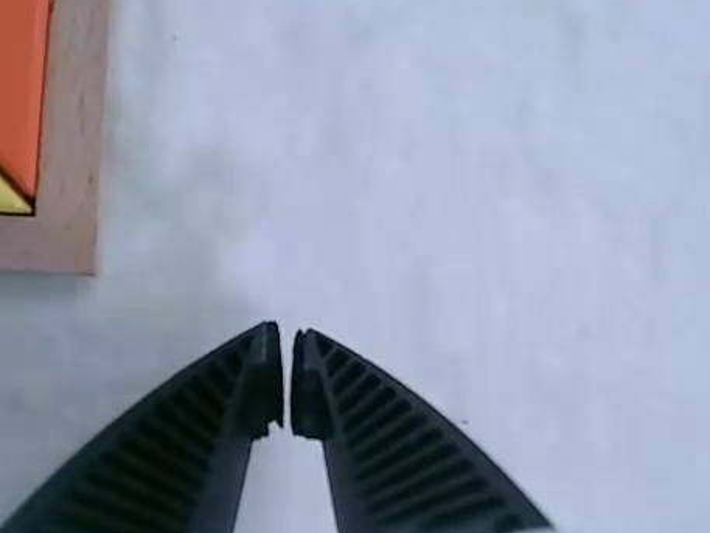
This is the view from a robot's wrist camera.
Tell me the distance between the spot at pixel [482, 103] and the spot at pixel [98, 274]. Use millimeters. 85
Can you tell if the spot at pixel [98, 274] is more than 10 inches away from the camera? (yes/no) No
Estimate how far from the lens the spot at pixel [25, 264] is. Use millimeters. 124
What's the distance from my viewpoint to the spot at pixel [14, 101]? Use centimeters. 12.2
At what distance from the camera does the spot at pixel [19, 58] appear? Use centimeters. 12.2
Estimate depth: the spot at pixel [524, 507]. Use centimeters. 8.9
